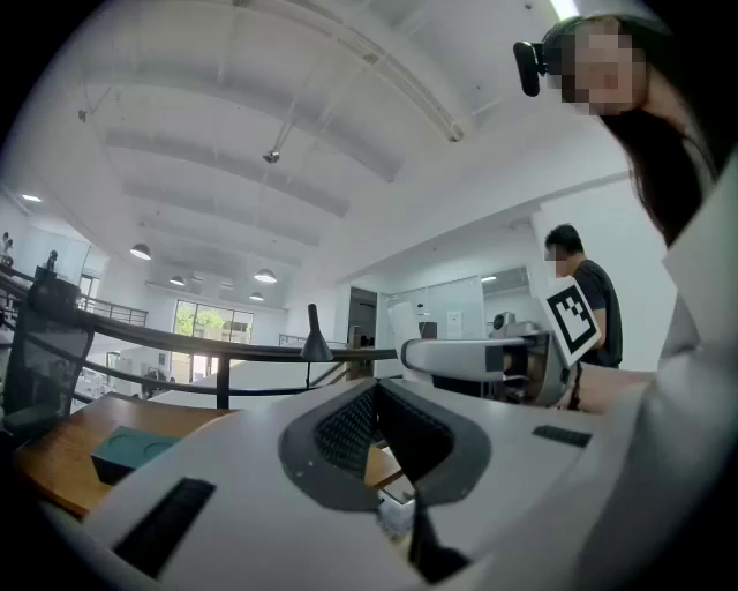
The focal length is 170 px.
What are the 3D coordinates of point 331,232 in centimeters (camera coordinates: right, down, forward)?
(-89.7, -142.3, 382.1)

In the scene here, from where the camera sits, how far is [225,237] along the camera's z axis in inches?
143.23

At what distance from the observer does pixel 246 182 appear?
244.6cm

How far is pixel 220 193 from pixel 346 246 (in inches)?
110.94

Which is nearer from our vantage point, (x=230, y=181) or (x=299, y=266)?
(x=230, y=181)

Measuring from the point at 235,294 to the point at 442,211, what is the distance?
20.705 ft

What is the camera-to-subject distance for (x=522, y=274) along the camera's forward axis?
2597 millimetres

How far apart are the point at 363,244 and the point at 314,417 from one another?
2888mm

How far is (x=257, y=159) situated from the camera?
213.5 centimetres

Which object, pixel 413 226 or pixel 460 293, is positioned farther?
pixel 460 293

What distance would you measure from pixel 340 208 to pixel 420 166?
1872 mm

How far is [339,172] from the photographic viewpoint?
254.1 centimetres

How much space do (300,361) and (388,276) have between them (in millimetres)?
3355

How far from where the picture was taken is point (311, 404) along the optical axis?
0.235 ft

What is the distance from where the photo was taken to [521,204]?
3.512 feet

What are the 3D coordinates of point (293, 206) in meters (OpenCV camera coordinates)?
(-1.573, -1.807, 3.165)

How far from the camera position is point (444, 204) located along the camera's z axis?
5.537 ft

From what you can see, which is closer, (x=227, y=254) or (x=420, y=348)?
(x=420, y=348)

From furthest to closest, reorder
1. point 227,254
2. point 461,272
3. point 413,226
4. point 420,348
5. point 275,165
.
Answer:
1. point 227,254
2. point 461,272
3. point 275,165
4. point 413,226
5. point 420,348

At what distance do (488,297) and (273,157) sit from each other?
437.9cm

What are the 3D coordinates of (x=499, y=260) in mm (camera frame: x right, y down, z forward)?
(2324, -617, 2690)

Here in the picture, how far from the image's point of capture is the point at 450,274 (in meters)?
3.326

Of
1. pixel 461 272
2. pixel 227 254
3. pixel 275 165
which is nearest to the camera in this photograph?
pixel 275 165
